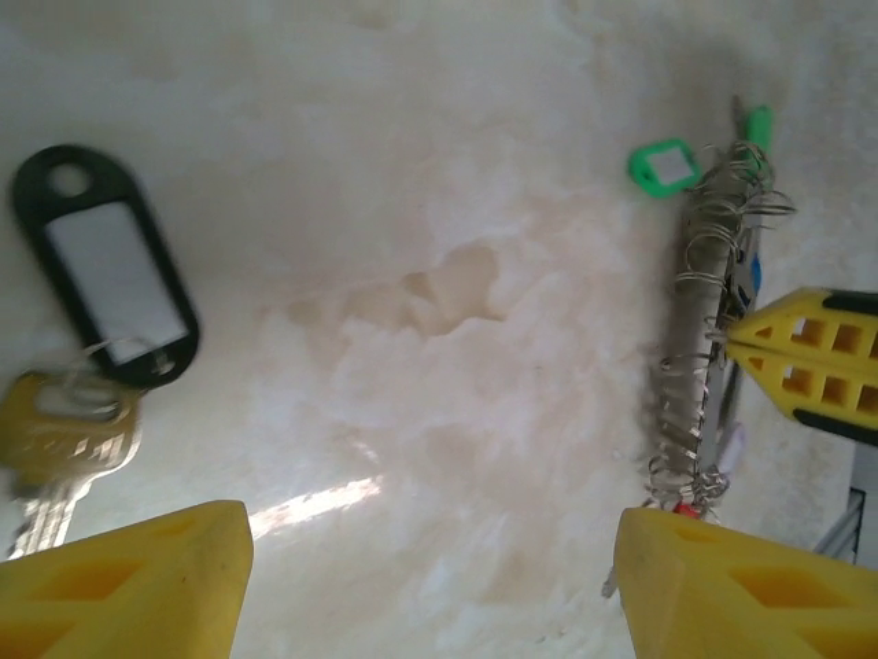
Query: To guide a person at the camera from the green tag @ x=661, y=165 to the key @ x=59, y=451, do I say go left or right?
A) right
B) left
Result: B) left
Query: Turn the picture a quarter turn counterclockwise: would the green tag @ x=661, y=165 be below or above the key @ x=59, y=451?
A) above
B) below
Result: A) above
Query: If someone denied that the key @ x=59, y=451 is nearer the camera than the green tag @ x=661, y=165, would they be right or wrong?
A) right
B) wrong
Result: B) wrong
